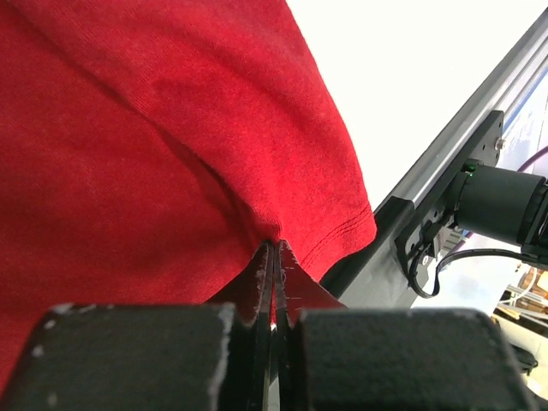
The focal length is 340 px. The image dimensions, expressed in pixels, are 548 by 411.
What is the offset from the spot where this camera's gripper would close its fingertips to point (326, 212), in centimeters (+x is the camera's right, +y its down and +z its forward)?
(2.8, -1.5, 2.6)

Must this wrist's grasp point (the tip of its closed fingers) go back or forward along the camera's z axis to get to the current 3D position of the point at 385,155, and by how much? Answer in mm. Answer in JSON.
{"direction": "forward", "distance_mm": 80}

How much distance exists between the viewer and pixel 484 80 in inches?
12.16

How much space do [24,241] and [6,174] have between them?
0.065ft

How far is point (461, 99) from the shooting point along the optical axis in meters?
0.29

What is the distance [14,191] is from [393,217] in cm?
23.8

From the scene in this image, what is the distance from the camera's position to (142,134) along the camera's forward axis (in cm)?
10.6

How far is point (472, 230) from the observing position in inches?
11.85

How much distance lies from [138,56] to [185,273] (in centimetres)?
8.1

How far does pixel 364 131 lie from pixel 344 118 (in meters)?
0.02

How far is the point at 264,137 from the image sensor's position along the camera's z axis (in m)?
0.14

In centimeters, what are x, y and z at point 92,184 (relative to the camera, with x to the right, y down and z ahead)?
(-5.6, -0.7, 10.0)

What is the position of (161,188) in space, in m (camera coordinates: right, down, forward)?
(-0.040, -0.007, 0.117)

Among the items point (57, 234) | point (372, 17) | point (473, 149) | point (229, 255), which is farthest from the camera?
point (473, 149)

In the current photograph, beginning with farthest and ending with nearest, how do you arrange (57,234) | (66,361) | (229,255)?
1. (229,255)
2. (57,234)
3. (66,361)

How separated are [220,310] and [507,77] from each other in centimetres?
41.7

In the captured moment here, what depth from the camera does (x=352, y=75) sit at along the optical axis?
0.18m

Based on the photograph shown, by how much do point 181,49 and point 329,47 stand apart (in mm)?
85

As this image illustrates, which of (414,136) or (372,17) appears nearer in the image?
(372,17)

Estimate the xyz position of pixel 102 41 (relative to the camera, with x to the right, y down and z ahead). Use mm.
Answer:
(-47, -45, 88)

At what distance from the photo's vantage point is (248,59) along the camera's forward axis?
0.12m

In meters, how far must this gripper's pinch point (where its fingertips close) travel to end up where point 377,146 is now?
0.11

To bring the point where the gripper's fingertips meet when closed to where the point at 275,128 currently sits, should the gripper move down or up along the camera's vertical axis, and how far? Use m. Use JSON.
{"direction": "up", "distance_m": 0.051}

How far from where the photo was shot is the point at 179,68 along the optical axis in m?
0.10

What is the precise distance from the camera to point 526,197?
259mm

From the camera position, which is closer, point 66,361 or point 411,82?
point 66,361

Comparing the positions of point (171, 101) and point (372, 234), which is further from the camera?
point (372, 234)
